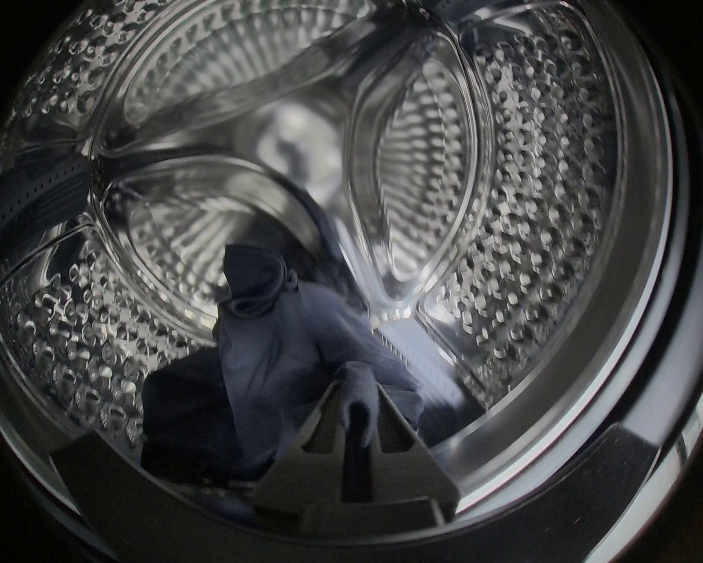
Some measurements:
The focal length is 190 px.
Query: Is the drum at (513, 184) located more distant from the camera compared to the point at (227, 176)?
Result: Yes
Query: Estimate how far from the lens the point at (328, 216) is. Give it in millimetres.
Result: It's roughly 184 millimetres from the lens.
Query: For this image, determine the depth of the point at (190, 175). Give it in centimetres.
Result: Roughly 13.4 centimetres from the viewpoint.
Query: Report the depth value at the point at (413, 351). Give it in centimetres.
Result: 18.9 centimetres.
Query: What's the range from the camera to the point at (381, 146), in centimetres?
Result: The camera is 16.4 centimetres from the point at (381, 146).
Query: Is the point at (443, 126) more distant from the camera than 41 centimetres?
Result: No
